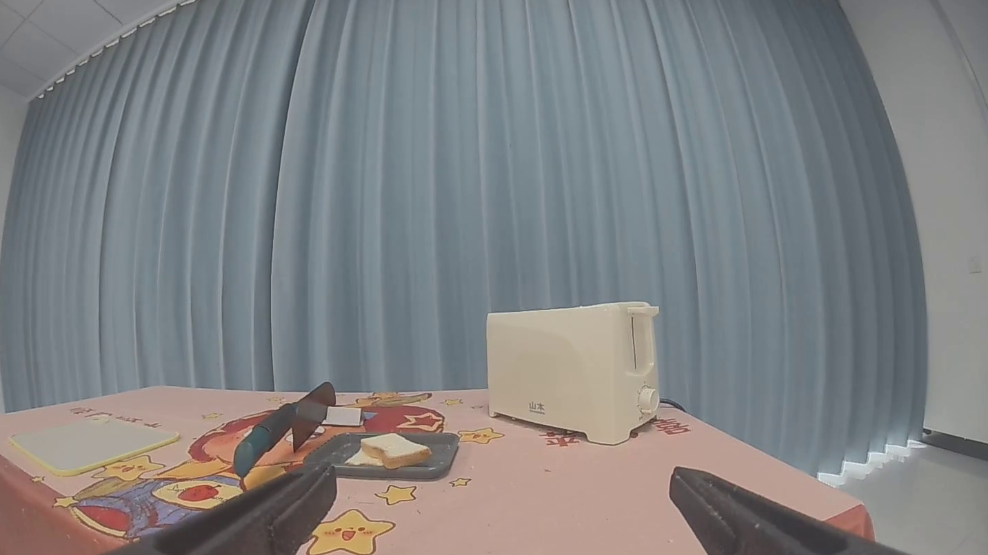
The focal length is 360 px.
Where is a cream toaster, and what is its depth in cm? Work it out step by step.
Pixel: (572, 367)
Opposite edges: (572, 307), (573, 431)
Size in the image = √((573 - 572)² + (431 - 307)²) = 124 px
Real size ≈ 14.9 cm
Distance from the camera = focal length · real size / size in the image = 360 · 14.9 / 124 = 43.3 cm
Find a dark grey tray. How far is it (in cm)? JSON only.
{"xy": [444, 451], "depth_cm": 38.0}
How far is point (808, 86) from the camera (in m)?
1.341
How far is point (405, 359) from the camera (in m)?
1.227
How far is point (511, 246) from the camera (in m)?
1.259
